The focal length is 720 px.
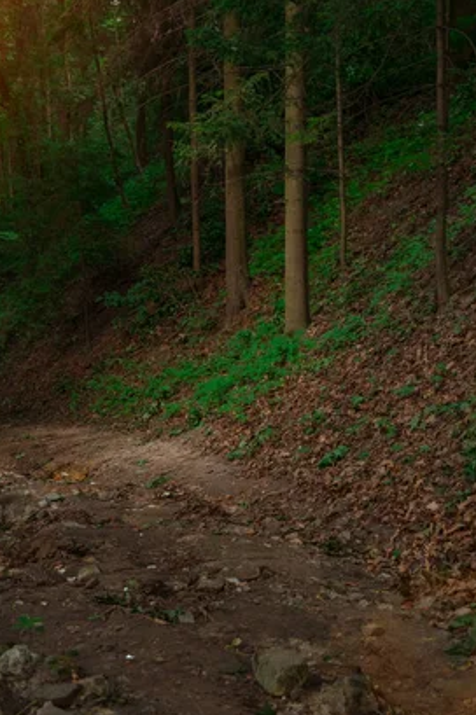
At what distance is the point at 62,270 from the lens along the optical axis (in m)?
19.4

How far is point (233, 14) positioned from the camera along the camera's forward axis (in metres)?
14.8

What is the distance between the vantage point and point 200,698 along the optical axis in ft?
13.3

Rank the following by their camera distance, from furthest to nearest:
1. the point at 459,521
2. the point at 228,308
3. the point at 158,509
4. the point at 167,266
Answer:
the point at 167,266
the point at 228,308
the point at 158,509
the point at 459,521

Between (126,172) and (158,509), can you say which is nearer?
(158,509)

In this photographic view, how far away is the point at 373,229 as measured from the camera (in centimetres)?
1559

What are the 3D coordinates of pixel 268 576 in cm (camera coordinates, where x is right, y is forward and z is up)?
(28, 644, -197)

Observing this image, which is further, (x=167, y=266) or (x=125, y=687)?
(x=167, y=266)

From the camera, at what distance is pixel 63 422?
1674cm

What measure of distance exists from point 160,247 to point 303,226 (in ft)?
26.5

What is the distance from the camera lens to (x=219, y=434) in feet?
39.0

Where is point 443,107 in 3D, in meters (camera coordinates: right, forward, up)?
(2.92, 10.48, 3.55)

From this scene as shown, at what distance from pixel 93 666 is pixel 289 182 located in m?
10.9

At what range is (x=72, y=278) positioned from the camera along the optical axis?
20.9m

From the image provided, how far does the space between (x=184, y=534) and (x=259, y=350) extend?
684 centimetres

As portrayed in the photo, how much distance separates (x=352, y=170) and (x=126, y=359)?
746 centimetres

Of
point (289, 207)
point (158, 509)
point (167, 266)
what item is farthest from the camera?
point (167, 266)

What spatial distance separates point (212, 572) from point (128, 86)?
16.4m

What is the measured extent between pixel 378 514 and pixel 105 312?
565 inches

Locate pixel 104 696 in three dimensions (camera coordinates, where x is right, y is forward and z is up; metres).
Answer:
(-0.75, 3.99, -1.91)

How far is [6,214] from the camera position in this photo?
21330mm

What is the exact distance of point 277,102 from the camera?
14.0 m

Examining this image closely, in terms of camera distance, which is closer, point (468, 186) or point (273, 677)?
point (273, 677)
